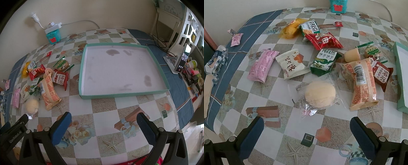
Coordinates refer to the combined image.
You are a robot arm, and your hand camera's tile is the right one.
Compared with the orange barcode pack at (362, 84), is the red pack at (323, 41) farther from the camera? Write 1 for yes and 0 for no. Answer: 1
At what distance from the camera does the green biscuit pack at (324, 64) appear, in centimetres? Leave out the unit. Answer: 24.1
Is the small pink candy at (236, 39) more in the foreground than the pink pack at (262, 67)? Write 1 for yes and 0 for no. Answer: 0
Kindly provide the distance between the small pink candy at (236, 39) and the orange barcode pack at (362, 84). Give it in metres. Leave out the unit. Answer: 0.559
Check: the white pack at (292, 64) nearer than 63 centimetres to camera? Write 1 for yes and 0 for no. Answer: 1
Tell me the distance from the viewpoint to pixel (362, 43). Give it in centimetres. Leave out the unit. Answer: 29.9
